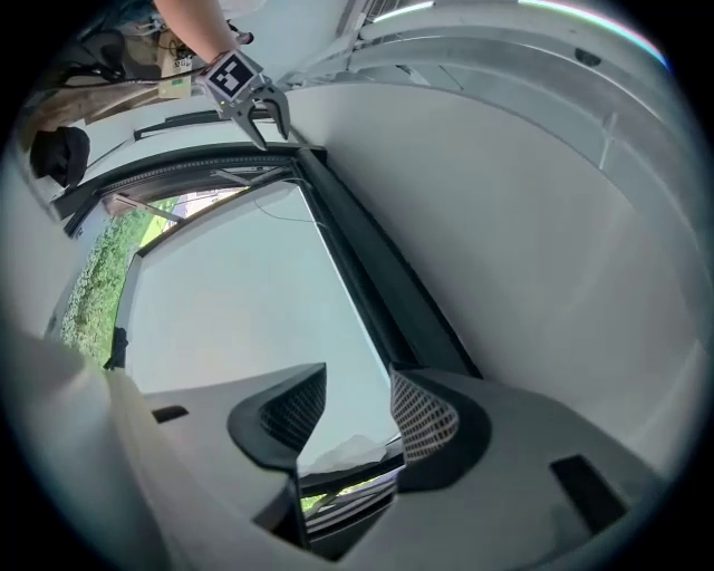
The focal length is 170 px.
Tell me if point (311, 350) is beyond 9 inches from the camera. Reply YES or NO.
YES
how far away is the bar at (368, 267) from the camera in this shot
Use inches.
Close to 10.3 inches.
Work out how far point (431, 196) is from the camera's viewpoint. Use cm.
The depth is 26.9 centimeters.
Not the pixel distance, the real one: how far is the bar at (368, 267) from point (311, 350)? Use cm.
They're about 19.1 centimeters apart.
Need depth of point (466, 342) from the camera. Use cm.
The depth is 25.9 centimeters.
